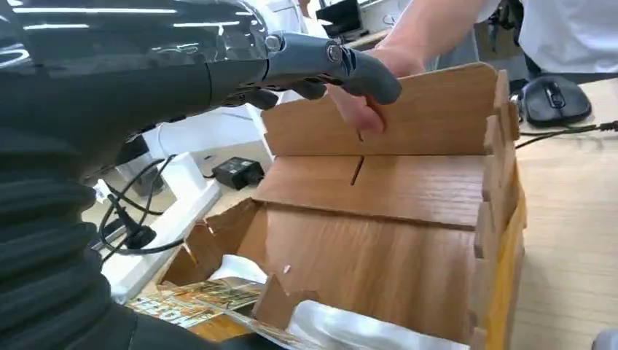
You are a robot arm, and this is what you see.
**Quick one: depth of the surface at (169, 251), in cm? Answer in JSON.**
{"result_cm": 37.5}

